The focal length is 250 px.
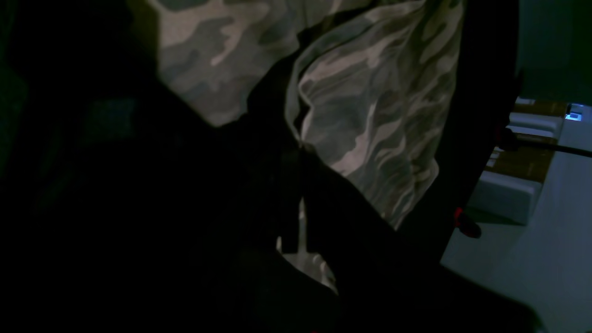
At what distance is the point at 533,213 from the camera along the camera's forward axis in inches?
54.93

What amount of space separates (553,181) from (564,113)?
1.244ft

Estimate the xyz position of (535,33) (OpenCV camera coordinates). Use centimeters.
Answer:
(50.3, -28.1, 52.5)

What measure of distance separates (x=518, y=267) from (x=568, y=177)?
1.892ft

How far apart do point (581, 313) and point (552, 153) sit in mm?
754

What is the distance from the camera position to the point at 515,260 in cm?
135.8

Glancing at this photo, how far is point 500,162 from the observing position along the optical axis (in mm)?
1376

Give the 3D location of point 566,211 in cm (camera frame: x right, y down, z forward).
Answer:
(143.8, 23.6, 132.7)

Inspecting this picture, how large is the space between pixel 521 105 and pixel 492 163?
39.0 centimetres

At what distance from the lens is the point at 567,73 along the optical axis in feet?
1.77

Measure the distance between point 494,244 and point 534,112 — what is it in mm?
768

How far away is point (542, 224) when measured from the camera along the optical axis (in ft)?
4.46

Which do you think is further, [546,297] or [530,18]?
[546,297]

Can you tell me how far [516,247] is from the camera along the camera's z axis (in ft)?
4.53

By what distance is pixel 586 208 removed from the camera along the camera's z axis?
4.215 ft

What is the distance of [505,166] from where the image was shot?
1352mm

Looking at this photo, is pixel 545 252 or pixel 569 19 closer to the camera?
pixel 569 19

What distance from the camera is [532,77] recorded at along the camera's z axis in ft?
1.93

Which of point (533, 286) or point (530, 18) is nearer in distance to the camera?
point (530, 18)

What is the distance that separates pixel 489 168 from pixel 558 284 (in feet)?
2.09

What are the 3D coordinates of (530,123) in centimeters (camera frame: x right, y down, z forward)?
(127.9, -23.6, 137.2)
